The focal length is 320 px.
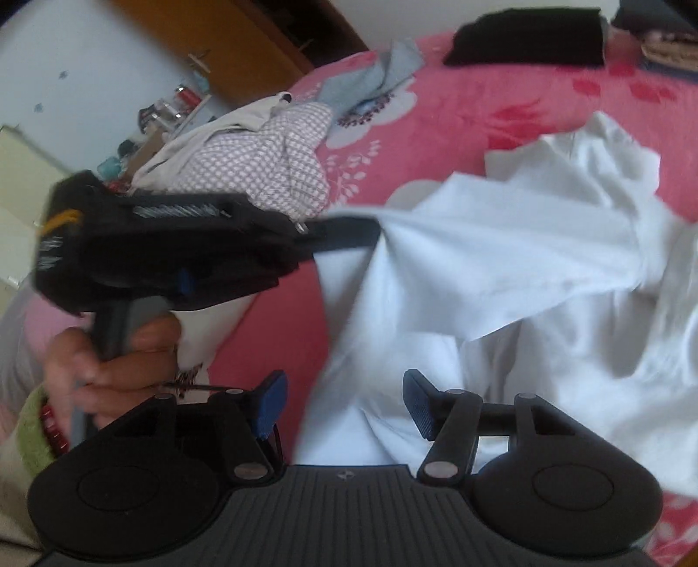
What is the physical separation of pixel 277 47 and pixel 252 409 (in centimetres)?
238.0

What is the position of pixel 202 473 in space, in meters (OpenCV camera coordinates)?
(-0.028, 0.035, 0.052)

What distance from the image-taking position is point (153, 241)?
0.115m

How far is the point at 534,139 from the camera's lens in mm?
289

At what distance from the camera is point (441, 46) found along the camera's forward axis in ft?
1.695

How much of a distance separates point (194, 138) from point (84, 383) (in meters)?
0.496

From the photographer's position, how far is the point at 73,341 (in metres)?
0.125

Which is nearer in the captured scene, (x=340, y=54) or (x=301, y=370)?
(x=301, y=370)

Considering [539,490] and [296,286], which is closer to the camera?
[539,490]

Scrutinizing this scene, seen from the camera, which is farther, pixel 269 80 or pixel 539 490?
pixel 269 80

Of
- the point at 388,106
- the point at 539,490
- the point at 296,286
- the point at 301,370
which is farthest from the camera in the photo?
the point at 388,106

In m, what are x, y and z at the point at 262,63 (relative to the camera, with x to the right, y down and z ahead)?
(-0.540, -1.491, 1.623)

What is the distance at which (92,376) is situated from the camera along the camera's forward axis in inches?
4.84

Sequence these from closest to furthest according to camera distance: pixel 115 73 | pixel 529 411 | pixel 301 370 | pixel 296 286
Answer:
pixel 529 411
pixel 301 370
pixel 296 286
pixel 115 73

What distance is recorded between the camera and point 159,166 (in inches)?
17.61

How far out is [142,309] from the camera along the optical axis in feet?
0.485

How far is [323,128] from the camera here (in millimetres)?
548

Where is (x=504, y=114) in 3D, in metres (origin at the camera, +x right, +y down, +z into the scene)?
(0.203, -0.233, 0.331)

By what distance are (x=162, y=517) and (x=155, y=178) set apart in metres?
0.554

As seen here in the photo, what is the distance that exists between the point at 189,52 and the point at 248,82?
441 millimetres

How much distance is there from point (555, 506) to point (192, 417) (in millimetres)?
86

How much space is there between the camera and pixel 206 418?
7.6 centimetres

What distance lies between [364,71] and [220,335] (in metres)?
0.560
